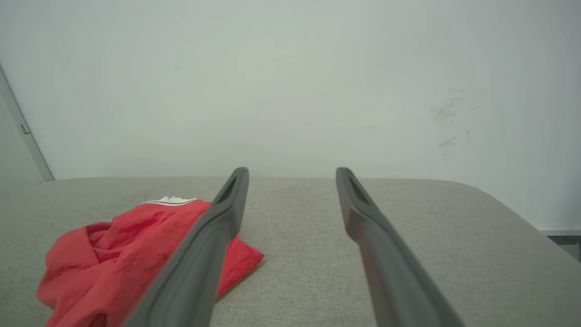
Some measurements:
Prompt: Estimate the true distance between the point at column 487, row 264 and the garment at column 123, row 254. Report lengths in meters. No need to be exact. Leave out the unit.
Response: 0.40

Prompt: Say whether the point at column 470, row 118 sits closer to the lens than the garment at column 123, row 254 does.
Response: no

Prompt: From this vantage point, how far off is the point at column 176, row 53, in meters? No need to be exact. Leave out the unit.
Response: 0.61

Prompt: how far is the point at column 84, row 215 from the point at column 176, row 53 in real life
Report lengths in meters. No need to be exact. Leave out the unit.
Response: 0.46

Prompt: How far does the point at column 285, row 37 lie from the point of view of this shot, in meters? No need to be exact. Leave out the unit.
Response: 0.57

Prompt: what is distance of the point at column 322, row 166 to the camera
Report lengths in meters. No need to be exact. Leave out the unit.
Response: 0.69

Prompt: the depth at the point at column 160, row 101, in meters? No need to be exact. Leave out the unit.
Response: 0.67

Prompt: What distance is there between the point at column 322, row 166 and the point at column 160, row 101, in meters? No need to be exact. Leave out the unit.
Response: 0.53

